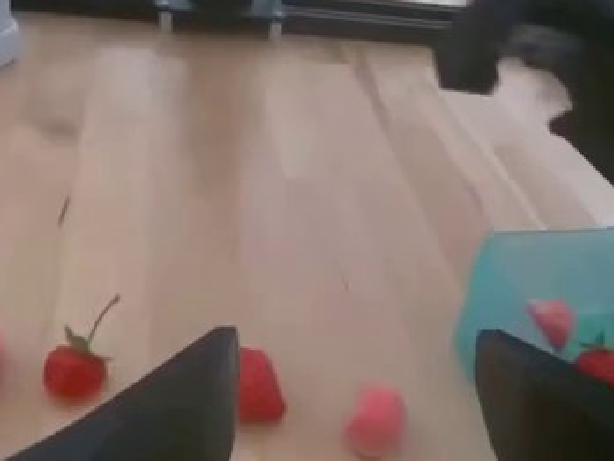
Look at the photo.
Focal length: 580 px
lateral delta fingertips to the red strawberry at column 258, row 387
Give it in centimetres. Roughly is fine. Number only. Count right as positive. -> -3
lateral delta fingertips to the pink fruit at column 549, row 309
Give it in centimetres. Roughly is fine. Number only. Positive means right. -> 13
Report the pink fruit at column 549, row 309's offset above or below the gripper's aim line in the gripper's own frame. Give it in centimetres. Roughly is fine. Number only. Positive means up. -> -8
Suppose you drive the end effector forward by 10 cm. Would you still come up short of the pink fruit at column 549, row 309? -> Yes
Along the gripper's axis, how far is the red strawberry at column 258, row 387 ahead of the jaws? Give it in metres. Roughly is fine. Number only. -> 0.13
